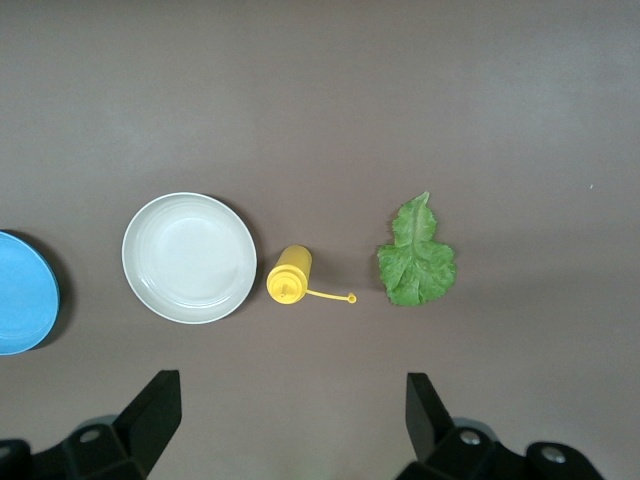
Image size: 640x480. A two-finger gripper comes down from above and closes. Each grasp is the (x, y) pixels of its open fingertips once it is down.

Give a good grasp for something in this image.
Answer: [[262, 269], [315, 287]]

